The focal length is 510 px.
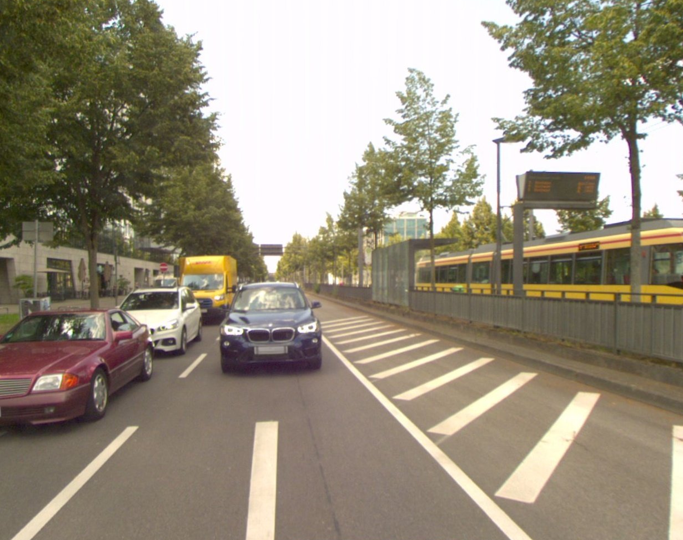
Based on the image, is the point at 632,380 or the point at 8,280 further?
the point at 8,280

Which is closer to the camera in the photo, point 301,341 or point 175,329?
point 301,341

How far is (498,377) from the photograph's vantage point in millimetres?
8822

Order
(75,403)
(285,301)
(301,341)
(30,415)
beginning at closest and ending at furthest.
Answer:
(30,415), (75,403), (301,341), (285,301)

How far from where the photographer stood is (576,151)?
9.43 metres

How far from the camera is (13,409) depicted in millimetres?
4844

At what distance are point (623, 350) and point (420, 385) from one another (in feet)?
9.66

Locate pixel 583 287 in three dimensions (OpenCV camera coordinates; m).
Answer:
(9.00, 0.69, 19.98)

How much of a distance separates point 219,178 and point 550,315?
1195 inches

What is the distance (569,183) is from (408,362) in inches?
202

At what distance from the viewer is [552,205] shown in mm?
11345

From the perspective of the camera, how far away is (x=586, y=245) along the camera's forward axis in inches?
788

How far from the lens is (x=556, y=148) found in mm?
9895

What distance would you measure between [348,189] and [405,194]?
10679 mm

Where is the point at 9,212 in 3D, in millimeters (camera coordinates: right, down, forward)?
(-10300, -1769, 14794)

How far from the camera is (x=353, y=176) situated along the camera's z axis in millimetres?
28071

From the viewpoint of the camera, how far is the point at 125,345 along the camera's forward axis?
267 inches

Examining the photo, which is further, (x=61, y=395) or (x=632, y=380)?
(x=632, y=380)

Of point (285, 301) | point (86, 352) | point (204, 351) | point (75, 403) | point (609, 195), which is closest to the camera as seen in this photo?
point (75, 403)

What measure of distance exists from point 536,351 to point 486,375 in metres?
1.49

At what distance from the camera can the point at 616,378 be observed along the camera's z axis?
764 centimetres

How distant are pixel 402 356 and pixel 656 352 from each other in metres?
5.03

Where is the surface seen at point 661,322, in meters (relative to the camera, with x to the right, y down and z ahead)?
(4.18, 0.71, 7.10)
